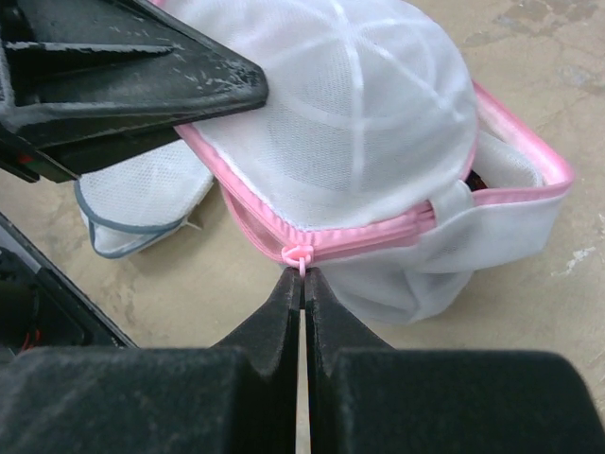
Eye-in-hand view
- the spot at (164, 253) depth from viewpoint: 39.9 centimetres.
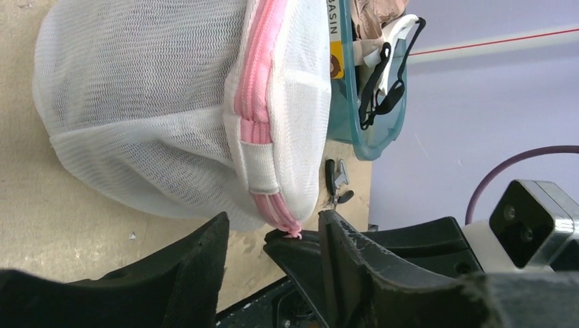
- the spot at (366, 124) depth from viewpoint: 42.5 centimetres.
